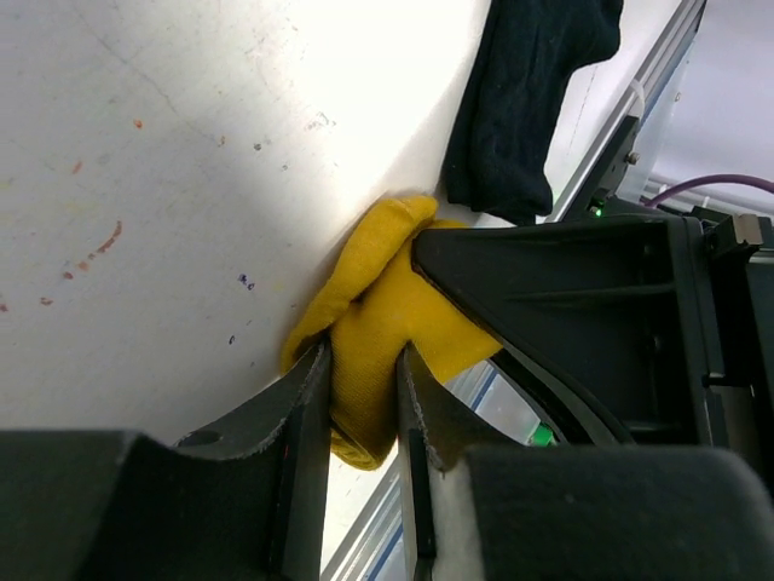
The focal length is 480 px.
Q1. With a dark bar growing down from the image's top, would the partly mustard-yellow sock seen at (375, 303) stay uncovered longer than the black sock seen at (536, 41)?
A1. yes

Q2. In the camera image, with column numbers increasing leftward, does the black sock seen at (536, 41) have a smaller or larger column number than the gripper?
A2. smaller

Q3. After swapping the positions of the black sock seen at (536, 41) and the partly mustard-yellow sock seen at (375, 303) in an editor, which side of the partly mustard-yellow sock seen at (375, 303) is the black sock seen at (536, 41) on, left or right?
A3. left

